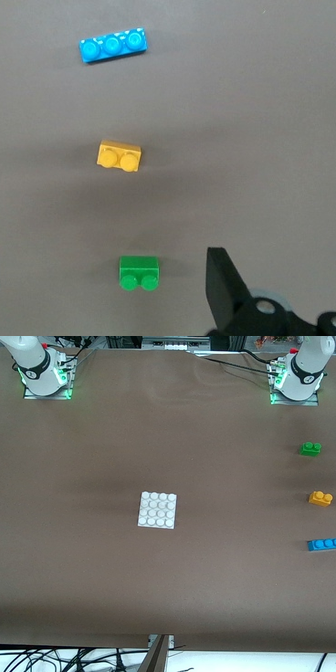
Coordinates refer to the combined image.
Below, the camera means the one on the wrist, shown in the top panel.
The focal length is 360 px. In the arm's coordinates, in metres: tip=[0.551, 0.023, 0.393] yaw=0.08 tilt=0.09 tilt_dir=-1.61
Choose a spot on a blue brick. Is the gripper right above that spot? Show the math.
Blue brick: at (113, 45)
Where the gripper would land: (122, 114)
Offset right in the image ≈ -0.009 m
Offset up in the image ≈ 0.105 m
Image right, in the arm's axes = (cos(yaw), sin(yaw)) = (cos(0.08), sin(0.08)) = (0.997, 0.080)
Image up, in the arm's axes = (-sin(yaw), cos(yaw)) = (-0.080, 0.997)
Move = offset right × image right + offset up × image up = -0.009 × (0.997, 0.080) + 0.105 × (-0.080, 0.997) = (-0.017, 0.104) m
New position = tip + move = (0.551, 0.023) + (-0.017, 0.104) = (0.534, 0.127) m
Distance to move = √((-0.017)² + 0.104²) = 0.105 m
Lined up (within 0.02 m)? 0.105 ≥ 0.02, so no
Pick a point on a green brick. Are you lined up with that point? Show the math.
Green brick: at (138, 272)
Where the gripper would land: (122, 114)
Offset right in the image ≈ 0.022 m
Offset up in the image ≈ -0.249 m
Image right, in the arm's axes = (cos(yaw), sin(yaw)) = (cos(0.08), sin(0.08)) = (0.997, 0.080)
Image up, in the arm's axes = (-sin(yaw), cos(yaw)) = (-0.080, 0.997)
Move = offset right × image right + offset up × image up = 0.022 × (0.997, 0.080) + (-0.249) × (-0.080, 0.997) = (0.042, -0.246) m
New position = tip + move = (0.551, 0.023) + (0.042, -0.246) = (0.593, -0.223) m
Distance to move = √(0.042² + (-0.246)²) = 0.250 m
Lined up (within 0.02 m)? 0.250 ≥ 0.02, so no
